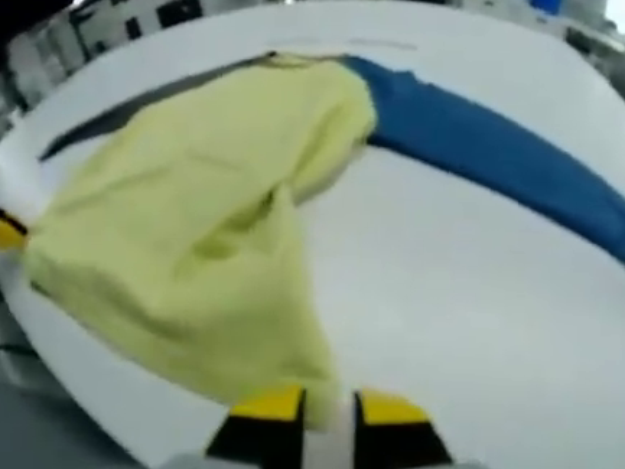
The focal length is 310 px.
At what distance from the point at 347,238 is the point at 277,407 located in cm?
11.1

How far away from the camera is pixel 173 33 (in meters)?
0.896

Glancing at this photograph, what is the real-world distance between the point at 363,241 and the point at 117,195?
0.228m

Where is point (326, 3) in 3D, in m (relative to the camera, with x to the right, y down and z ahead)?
(0.040, -0.771, 0.792)

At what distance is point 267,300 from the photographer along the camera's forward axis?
0.487 feet

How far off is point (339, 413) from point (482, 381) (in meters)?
0.070

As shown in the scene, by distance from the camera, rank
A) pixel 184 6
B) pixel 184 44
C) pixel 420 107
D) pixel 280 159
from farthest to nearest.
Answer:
pixel 184 6 > pixel 184 44 > pixel 420 107 > pixel 280 159

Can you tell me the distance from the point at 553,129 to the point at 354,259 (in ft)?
0.917

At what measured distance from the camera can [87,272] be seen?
7.08 inches

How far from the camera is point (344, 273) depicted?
0.165m

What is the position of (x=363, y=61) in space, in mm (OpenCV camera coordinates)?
(63, -224, 341)

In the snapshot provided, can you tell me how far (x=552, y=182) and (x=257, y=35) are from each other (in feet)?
2.084

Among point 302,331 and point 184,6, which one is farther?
point 184,6

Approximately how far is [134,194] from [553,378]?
332 millimetres

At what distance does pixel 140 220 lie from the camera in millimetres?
213

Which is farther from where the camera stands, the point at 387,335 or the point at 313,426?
the point at 387,335

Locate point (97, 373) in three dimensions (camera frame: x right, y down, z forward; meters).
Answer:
(-0.136, 0.084, 0.139)

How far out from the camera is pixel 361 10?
0.657 m

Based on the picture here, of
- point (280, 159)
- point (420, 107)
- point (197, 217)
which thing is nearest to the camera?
point (197, 217)

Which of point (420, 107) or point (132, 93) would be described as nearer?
point (420, 107)

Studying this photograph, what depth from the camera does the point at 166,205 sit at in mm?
217

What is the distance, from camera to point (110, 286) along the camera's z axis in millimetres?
169

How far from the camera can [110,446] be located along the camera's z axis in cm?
10.9
